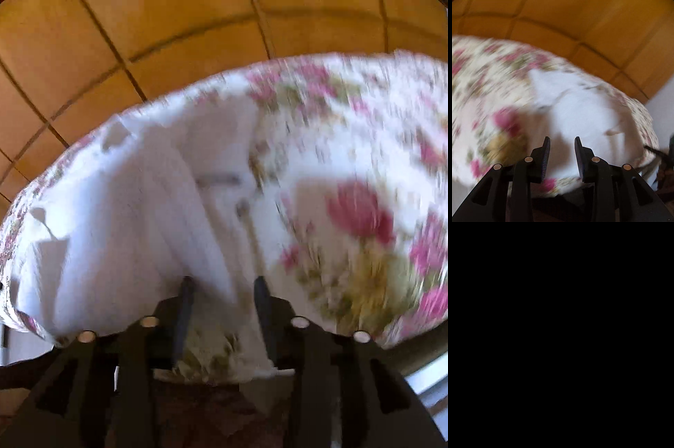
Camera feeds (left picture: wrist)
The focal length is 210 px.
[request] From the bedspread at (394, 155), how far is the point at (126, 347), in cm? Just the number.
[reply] 29.0
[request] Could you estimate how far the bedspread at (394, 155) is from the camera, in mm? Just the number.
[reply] 179
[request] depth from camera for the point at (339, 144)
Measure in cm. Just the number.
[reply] 21.2
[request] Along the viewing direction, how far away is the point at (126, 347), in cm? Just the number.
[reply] 6.0
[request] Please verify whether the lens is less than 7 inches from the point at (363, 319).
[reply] Yes.
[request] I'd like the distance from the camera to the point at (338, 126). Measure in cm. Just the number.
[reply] 23.2
